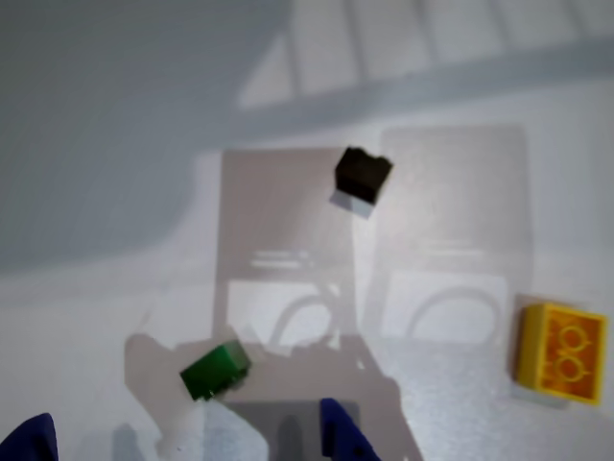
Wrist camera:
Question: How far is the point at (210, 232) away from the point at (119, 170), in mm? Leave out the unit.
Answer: 61

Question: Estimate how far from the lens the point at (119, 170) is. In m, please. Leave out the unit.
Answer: 0.17

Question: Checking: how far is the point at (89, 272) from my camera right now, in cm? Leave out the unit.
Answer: 16

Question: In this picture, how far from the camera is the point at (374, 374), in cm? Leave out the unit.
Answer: 13

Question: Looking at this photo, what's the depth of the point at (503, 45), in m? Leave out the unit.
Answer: 0.14

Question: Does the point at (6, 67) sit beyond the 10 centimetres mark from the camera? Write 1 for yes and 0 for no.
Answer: 1

